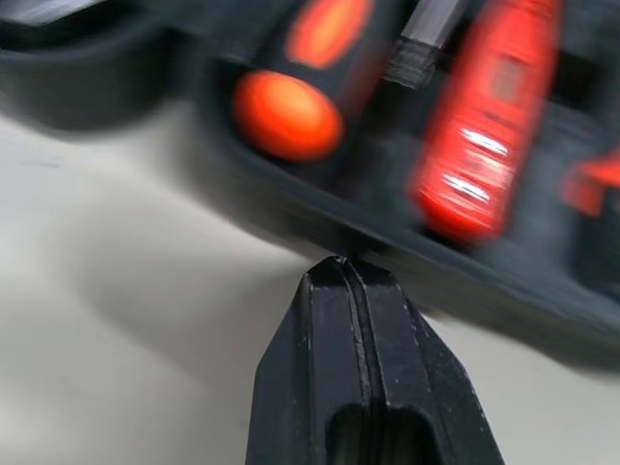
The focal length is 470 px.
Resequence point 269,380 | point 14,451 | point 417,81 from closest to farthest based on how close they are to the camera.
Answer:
point 269,380, point 14,451, point 417,81

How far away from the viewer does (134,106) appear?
11.2 cm

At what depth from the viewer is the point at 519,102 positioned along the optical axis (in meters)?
0.104

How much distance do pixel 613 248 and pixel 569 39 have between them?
57 millimetres

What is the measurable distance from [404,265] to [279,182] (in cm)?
2.8

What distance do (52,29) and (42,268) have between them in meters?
0.053

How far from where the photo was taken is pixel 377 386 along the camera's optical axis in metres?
0.061

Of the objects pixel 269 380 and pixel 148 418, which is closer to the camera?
pixel 269 380

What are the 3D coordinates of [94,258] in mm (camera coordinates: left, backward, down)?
(45, -97, 5)

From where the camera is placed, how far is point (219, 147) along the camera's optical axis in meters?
0.092

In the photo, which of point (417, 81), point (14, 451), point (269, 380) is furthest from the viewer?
point (417, 81)

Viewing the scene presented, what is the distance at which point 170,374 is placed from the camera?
8.9cm

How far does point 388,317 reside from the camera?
0.072 m

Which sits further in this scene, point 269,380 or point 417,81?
point 417,81

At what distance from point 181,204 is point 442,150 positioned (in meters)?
0.057

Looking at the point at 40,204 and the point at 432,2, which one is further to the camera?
the point at 432,2

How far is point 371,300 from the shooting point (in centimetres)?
7.6

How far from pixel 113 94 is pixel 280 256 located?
53 mm

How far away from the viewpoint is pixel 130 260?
97mm

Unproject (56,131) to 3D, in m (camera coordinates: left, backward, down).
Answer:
(0.060, -0.111, -0.024)

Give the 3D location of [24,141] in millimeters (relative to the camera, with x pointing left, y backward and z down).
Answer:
(66, -107, -21)

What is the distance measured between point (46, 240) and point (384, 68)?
85 mm

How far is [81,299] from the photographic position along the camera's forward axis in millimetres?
93
